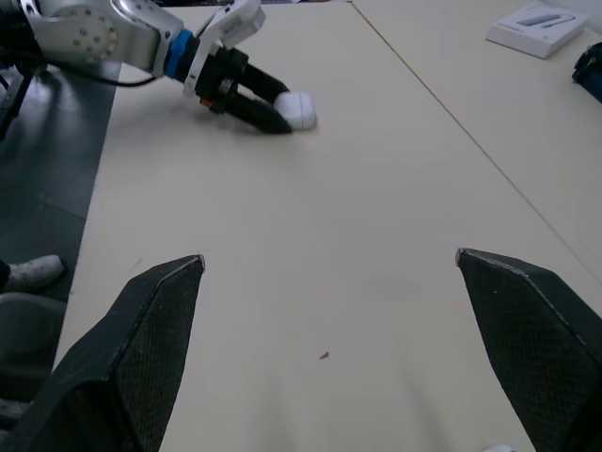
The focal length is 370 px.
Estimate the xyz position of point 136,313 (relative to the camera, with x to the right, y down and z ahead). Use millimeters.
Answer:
(-30, 16, 67)

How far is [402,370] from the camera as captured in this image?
0.237 metres

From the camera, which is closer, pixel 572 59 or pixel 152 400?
pixel 152 400

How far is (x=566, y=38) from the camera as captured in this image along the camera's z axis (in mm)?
557

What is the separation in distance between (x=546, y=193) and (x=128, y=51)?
1.395 feet

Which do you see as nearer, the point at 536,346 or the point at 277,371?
the point at 536,346

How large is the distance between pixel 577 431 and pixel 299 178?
1.002 ft

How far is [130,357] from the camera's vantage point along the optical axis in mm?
61

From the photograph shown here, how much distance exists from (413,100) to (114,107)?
1.161 ft

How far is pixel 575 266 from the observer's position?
11.91 inches

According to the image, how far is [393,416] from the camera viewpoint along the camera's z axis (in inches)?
8.58

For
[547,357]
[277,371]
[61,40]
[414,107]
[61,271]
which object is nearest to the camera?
[547,357]

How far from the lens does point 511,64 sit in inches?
20.53

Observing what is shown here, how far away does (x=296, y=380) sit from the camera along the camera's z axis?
0.229 meters

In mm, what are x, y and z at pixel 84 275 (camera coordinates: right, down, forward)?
(-163, 36, 272)

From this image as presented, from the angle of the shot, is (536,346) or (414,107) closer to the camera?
(536,346)

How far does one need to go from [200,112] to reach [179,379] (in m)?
0.379

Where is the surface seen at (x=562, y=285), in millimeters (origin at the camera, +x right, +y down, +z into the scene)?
(52, 11, 72)

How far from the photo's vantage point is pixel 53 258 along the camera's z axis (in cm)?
99.9

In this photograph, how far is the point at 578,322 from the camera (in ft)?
0.207

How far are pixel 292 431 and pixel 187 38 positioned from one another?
34.9cm

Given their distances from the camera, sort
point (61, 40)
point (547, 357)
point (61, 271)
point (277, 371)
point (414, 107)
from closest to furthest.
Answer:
point (547, 357) → point (277, 371) → point (61, 40) → point (414, 107) → point (61, 271)

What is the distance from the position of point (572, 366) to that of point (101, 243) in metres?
0.309
